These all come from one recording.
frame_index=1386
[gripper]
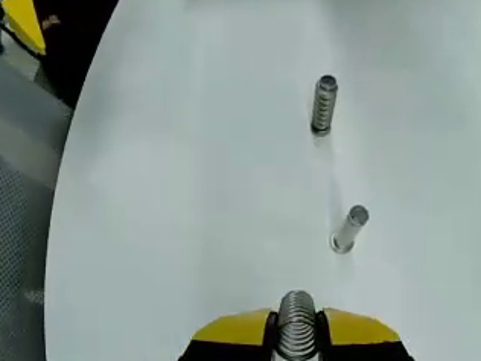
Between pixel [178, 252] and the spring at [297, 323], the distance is 13.4cm.
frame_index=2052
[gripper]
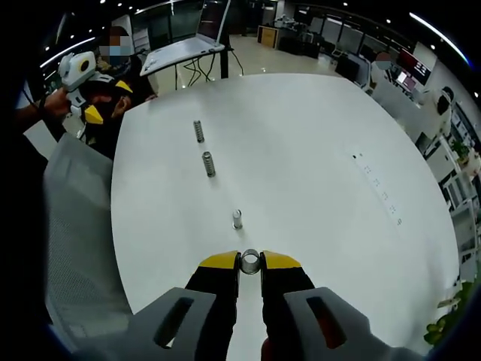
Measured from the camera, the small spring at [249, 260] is 11.0cm away.
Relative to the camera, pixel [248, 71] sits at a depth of 226.6cm.
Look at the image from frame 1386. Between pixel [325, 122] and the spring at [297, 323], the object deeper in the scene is pixel [325, 122].
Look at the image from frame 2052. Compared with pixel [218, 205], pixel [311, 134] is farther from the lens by 10.3cm.
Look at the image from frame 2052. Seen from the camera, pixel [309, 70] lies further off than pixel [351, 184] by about 231.8cm.
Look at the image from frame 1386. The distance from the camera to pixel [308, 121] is 26.0cm.
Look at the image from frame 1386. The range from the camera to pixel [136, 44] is 33.5cm.
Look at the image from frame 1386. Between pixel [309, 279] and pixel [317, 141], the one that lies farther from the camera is pixel [317, 141].
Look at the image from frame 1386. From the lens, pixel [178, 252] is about 22.5cm away.
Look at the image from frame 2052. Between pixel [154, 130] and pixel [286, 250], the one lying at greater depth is pixel [154, 130].
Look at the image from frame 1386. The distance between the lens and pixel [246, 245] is 22.1cm.
